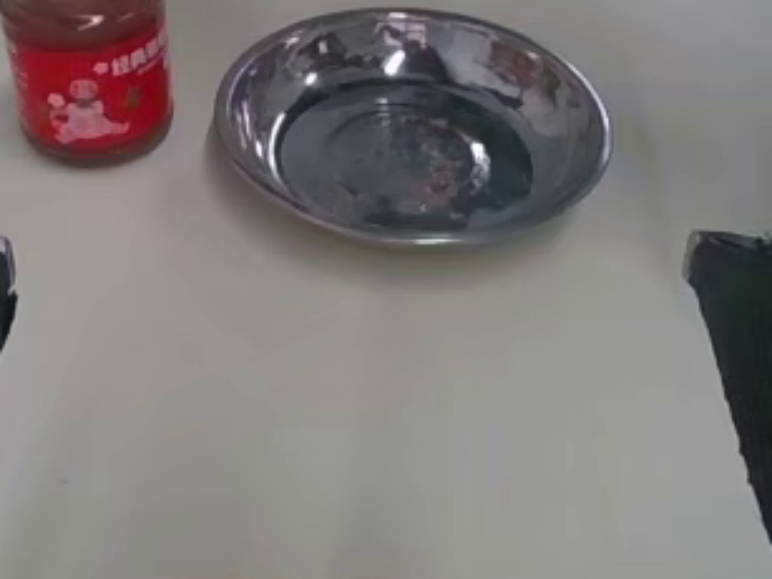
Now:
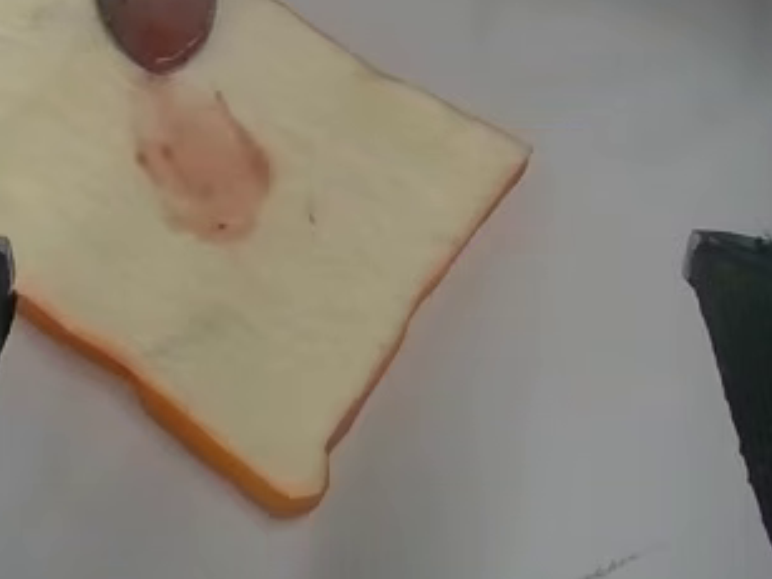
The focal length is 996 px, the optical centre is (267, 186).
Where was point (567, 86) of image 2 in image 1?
[706, 555]
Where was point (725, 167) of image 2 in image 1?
out of view
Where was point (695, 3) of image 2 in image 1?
out of view
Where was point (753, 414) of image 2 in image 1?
on the gripper
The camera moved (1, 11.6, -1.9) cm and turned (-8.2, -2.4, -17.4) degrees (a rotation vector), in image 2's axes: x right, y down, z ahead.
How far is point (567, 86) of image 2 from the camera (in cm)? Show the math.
Match in image 1: (706, 555)
Lens distortion: small
With the camera's turn undone = (706, 555) rotated by (8.2, 2.4, 17.4) degrees = (627, 521)
Disparity in y = 521 - 86 = 435 px
Pixels from centre = 521 - 186 = 335 px
Depth = (focal length * move down - pixels from centre * move ahead) / disparity = (996 * 11.6 - 335 * (-1.9)) / 435 = (11553.6 - (-636.5)) / 435 = 12190.1 / 435 = 28.0 cm
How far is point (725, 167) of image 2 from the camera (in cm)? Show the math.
Match in image 1: out of view, so can't triangulate
Depth ≈ 26.7 cm
